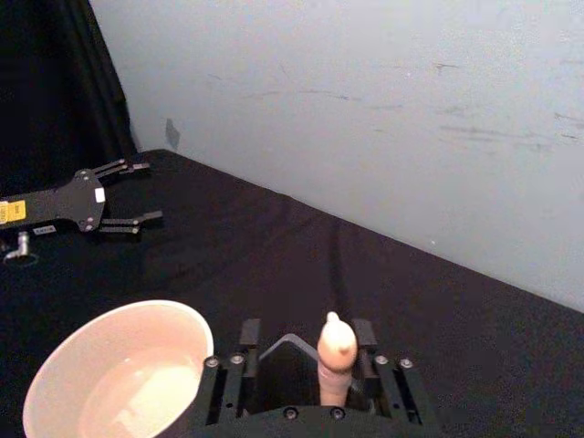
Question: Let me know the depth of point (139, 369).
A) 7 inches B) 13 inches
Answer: B

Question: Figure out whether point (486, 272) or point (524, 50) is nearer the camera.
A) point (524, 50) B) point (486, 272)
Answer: A

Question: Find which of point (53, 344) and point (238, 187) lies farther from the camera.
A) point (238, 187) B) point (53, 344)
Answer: A

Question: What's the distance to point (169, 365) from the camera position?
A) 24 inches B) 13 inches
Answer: B

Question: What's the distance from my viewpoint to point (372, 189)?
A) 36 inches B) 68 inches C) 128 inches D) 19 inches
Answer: D

